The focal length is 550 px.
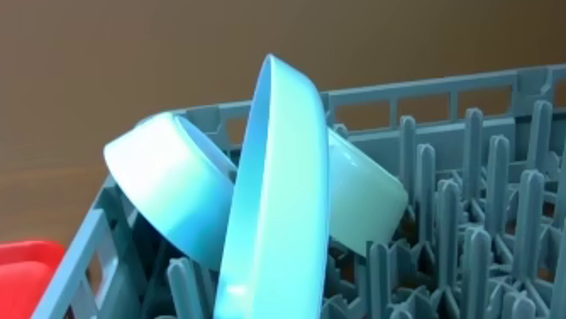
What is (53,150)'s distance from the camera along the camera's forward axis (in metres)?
0.630

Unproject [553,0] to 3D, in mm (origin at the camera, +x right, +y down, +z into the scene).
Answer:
(279, -164, 570)

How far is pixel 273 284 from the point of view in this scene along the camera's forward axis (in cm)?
14.3

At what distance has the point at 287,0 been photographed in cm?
56.6

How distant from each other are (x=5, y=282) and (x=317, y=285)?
0.387m

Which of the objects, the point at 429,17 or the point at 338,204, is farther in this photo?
the point at 429,17

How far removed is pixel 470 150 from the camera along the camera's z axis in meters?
0.446

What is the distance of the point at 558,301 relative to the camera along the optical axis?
1.024 ft

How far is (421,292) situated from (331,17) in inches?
12.68

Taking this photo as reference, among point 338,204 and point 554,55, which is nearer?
point 338,204

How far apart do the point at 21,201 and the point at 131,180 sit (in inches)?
12.44

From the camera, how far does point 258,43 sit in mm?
583

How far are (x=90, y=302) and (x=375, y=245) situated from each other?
0.159 metres

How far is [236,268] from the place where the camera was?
309mm

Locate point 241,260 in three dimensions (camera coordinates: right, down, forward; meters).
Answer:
(-0.023, 0.056, 0.306)

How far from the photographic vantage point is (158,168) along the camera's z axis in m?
0.335

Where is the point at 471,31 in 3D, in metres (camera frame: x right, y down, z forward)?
(0.199, -0.135, 0.582)

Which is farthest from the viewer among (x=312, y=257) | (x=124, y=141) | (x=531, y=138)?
(x=531, y=138)

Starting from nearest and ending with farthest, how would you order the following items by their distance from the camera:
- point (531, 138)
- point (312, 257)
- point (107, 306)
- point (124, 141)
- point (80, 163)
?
point (312, 257)
point (107, 306)
point (124, 141)
point (531, 138)
point (80, 163)

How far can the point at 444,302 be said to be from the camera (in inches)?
14.25

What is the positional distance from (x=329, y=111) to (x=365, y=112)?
0.120 ft

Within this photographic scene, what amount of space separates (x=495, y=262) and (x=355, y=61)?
0.275 metres

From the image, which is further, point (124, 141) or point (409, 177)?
point (409, 177)
